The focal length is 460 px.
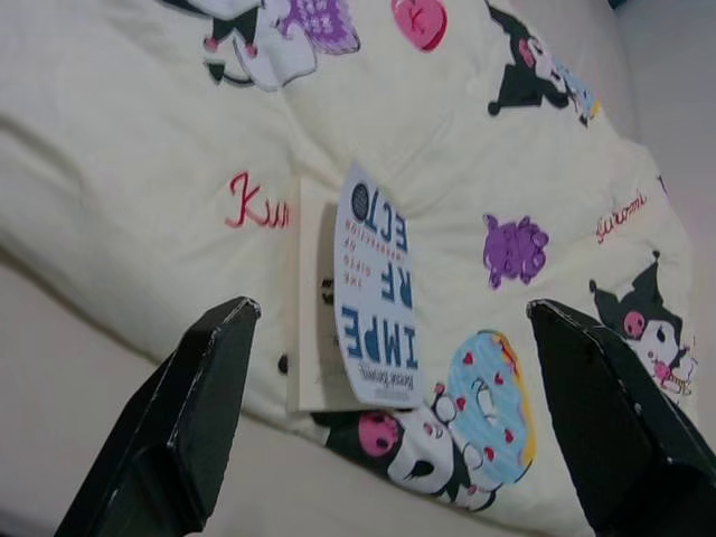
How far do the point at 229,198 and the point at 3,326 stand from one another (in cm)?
16.9

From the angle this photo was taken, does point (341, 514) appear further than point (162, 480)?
Yes

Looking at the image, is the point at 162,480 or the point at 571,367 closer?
the point at 162,480

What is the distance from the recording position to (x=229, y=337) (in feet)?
0.300

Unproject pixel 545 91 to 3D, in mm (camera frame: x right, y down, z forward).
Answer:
(269, -254, 651)

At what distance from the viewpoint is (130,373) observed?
32.3 centimetres

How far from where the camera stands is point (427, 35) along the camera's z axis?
531 mm

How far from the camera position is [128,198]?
0.302m

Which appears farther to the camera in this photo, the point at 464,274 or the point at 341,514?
the point at 464,274

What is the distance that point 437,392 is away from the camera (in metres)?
0.449

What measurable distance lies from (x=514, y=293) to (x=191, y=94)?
1.333ft

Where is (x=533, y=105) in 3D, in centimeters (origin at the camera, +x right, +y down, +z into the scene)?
(24.1, -22.4, 62.5)

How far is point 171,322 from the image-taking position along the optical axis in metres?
0.318

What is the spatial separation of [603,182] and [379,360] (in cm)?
51.2

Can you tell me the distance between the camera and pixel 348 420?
0.393 meters

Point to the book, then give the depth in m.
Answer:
(376, 297), 0.408 m

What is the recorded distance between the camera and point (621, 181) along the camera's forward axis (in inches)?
28.53

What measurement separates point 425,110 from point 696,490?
49.6 centimetres
